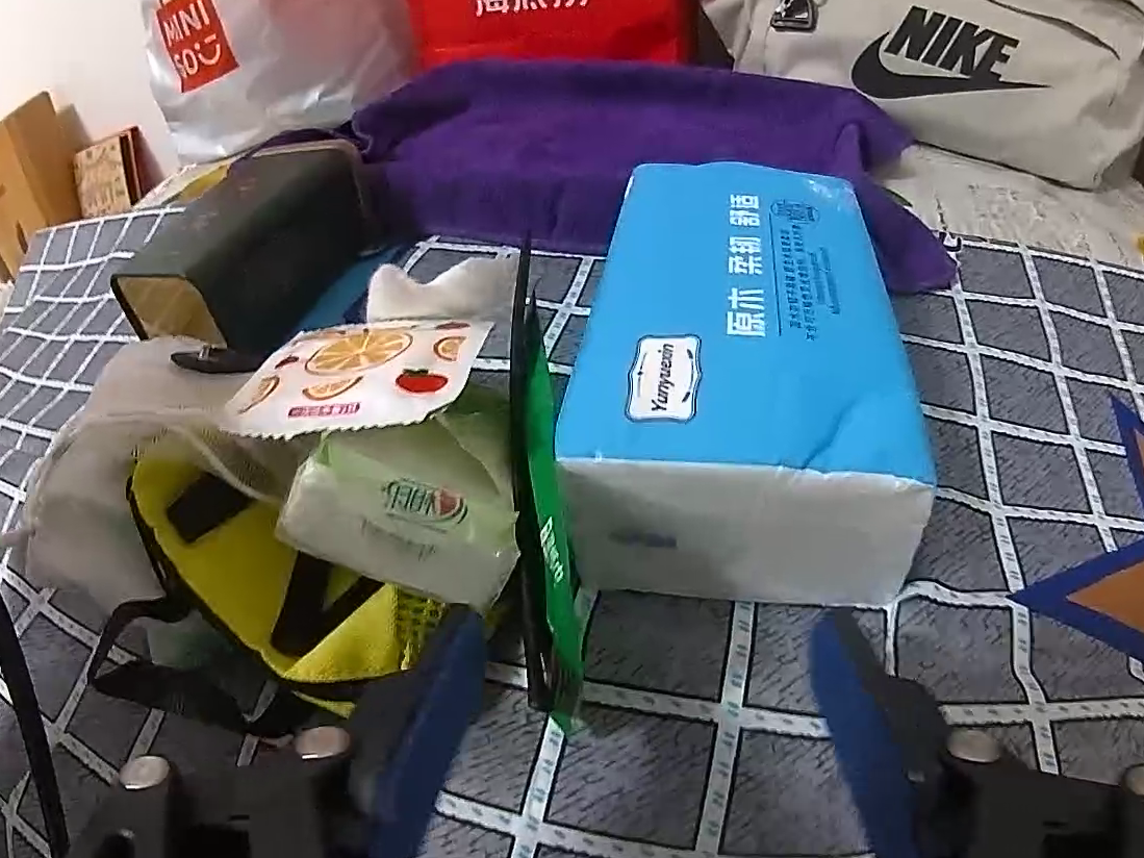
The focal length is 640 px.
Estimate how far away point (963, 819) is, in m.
0.061
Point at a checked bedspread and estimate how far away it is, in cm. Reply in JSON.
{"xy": [1104, 392], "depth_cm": 22.3}
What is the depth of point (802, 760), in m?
0.142
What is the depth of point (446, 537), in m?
0.132
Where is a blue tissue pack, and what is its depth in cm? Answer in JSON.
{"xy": [745, 412], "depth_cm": 14.0}
